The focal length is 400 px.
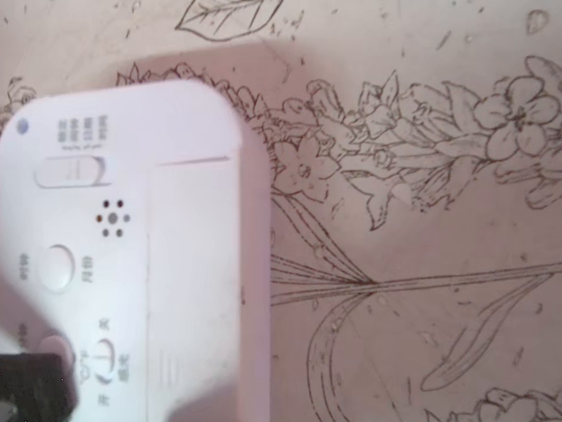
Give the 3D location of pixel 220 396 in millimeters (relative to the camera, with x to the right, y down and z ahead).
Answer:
(-14, 40, 90)

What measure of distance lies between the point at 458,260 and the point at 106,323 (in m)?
0.105

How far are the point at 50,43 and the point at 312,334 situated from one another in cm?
15.2

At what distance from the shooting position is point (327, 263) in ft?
0.452

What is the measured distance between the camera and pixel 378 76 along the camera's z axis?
0.141 metres

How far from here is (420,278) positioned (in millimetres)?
134

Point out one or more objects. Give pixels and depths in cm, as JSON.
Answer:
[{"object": "white alarm", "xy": [110, 254], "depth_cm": 9.6}, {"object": "long battery cover", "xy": [191, 284], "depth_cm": 9.3}]

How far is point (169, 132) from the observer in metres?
0.097

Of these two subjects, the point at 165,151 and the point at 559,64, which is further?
the point at 559,64

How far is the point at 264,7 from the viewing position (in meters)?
0.147

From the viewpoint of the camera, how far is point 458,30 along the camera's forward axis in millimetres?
139

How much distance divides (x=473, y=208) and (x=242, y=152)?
77mm

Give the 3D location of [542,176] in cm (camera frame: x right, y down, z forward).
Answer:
(7.3, -0.9, 13.3)

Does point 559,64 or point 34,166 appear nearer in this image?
point 34,166

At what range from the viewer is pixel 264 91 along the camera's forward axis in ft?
0.475

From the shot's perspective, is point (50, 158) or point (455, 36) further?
point (455, 36)

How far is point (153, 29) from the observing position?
5.97 inches
